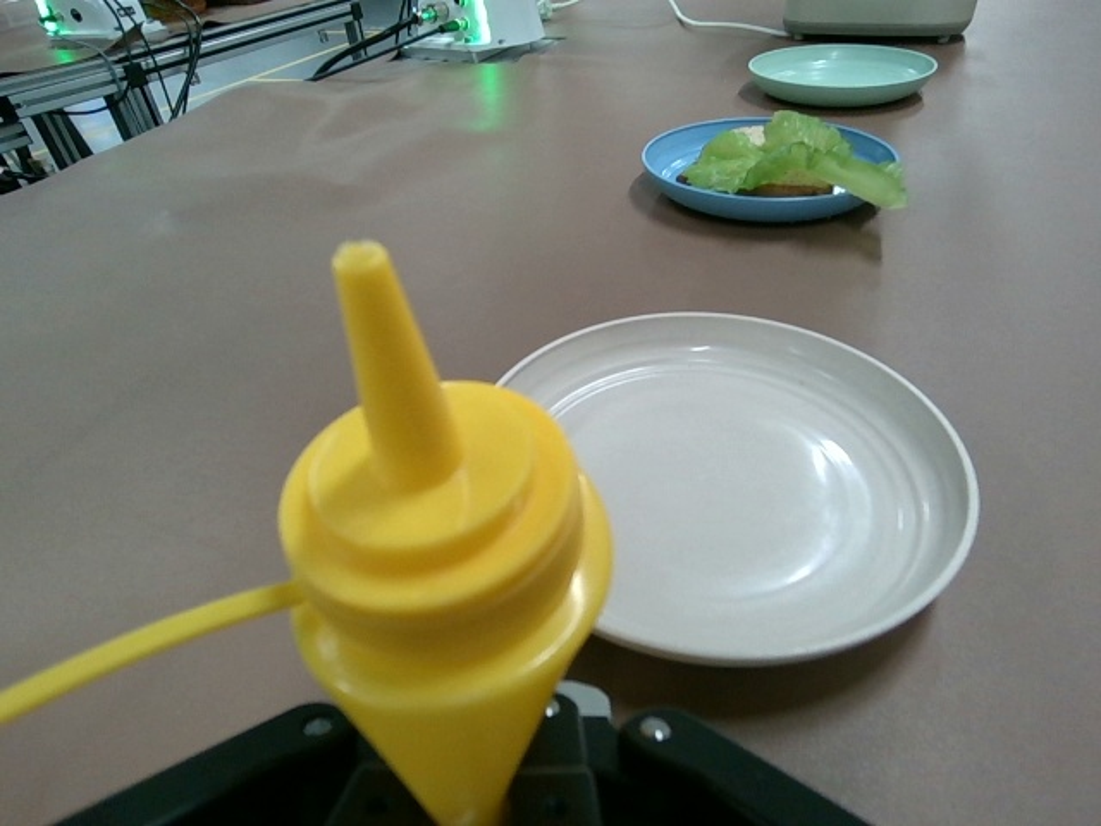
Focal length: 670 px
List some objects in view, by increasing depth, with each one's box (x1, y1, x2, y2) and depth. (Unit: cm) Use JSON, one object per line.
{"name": "white plate", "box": [501, 313, 979, 664], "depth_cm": 27.6}
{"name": "green lettuce leaf", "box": [683, 112, 908, 208], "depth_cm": 45.6}
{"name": "bread slice", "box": [736, 126, 833, 198], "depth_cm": 47.0}
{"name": "blue plate", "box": [642, 117, 900, 224], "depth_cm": 56.1}
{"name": "light green plate", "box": [748, 45, 938, 107], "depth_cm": 78.3}

